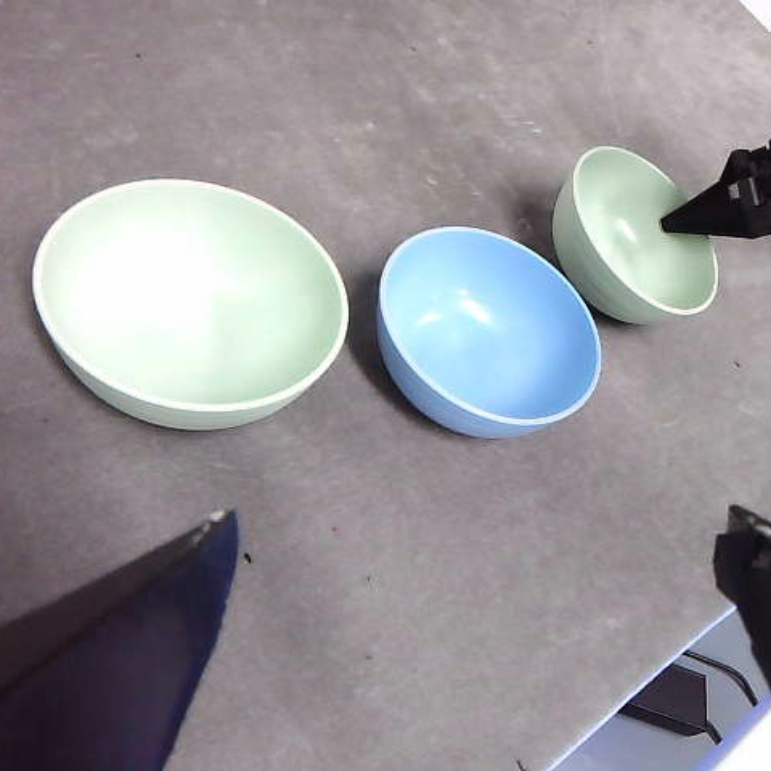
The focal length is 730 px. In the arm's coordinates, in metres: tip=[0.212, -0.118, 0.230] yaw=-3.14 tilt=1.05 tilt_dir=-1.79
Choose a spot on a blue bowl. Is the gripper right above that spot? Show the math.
Blue bowl: at (489, 336)
Going straight down, the gripper lands at: (285, 767)
Error right in the image ~ 0.083 m
Error up in the image ~ 0.245 m
Image right, in the arm's axes = (cos(yaw), sin(yaw)) = (cos(-3.14), sin(-3.14)) = (-1.000, -0.002)
Image up, in the arm's axes = (-sin(yaw), cos(yaw)) = (0.002, -1.000)
Move = error right * image right + error up * image up = 0.083 * (-1.000, -0.002) + 0.245 * (0.002, -1.000) = (-0.083, -0.245) m
New position = tip + move = (0.212, -0.118) + (-0.083, -0.245) = (0.129, -0.363) m
Length of the move = sqrt((-0.083)**2 + (-0.245)**2) = 0.259 m
Lined up (within 0.02 m)? 0.259 >= 0.02, so no
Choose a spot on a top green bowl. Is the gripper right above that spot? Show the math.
Top green bowl: at (188, 301)
Going straight down, the gripper lands at: (285, 767)
Error right in the image ~ -0.089 m
Error up in the image ~ 0.213 m
Image right, in the arm's axes = (cos(yaw), sin(yaw)) = (cos(-3.14), sin(-3.14)) = (-1.000, -0.002)
Image up, in the arm's axes = (-sin(yaw), cos(yaw)) = (0.002, -1.000)
Move = error right * image right + error up * image up = -0.089 * (-1.000, -0.002) + 0.213 * (0.002, -1.000) = (0.089, -0.213) m
New position = tip + move = (0.212, -0.118) + (0.089, -0.213) = (0.301, -0.331) m
Length of the move = sqrt(0.089**2 + (-0.213)**2) = 0.231 m
Lined up (within 0.02 m)? 0.231 >= 0.02, so no
